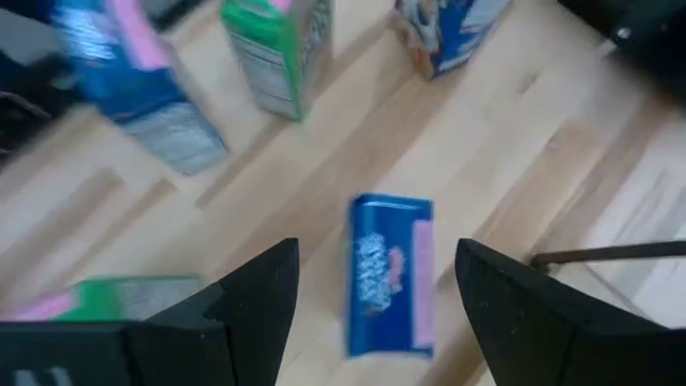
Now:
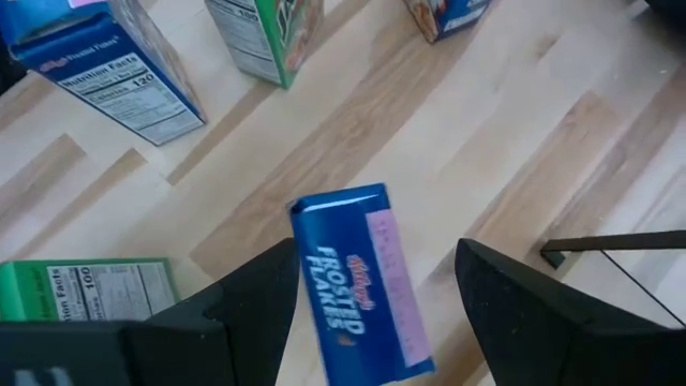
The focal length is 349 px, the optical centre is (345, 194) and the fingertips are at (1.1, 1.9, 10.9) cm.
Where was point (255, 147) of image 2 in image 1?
[274, 174]
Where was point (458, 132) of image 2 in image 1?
[454, 158]
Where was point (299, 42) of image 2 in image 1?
[314, 84]
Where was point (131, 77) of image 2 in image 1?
[175, 119]
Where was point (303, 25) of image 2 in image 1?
[318, 69]
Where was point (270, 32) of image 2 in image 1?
[291, 79]
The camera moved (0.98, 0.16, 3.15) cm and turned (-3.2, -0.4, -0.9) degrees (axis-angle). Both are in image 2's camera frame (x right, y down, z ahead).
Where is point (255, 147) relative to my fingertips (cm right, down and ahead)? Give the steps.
Match in image 1: (274, 174)
Lens distortion: small
Without the rotation = (274, 174) rotated by (3.2, 0.4, 0.9) degrees = (277, 153)
Shift in x = 277 − 255 = 22 px
Pixels from centre = 277 − 345 = -68 px
Depth = (focal length × move right − pixels from centre × move ahead) ÷ shift = (349 × 0.98 − (-68) × 3.15) ÷ 22 = (342.02 − (-214.2)) ÷ 22 = 556.22 ÷ 22 = 25.3 cm
Right of the camera = (x − centre x) × depth ÷ focal length = (255 − 345) × 25.3 ÷ 349 = -6.5 cm
Down from the camera = (y − centre y) × depth ÷ focal length = (147 − 194) × 25.3 ÷ 349 = -3.4 cm
Offset = (right, down, depth) − fingertips = (-6.5, -3.4, 25.3) − (1.1, 1.9, 10.9) = (-7.6, -5.3, 14.4) cm
Between the fingers? no
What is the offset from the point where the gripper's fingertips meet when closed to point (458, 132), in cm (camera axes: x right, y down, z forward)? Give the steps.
Match in image 1: (454, 158)
Lens distortion: small
Without the rotation = (454, 158) rotated by (3.2, 0.4, 0.9) degrees = (458, 140)
Shift in y = 140 − 132 = 8 px, too small to triangulate
Depth ≈ 26.9 cm
Right of the camera = (x − centre x) × depth ÷ focal length = (458 − 345) × 26.9 ÷ 349 = 8.7 cm
Down from the camera = (y − centre y) × depth ÷ focal length = (132 − 194) × 26.9 ÷ 349 = -4.8 cm
Offset = (right, down, depth) − fingertips = (8.7, -4.8, 26.9) − (1.1, 1.9, 10.9) = (7.6, -6.7, 16.0) cm
Between the fingers? no
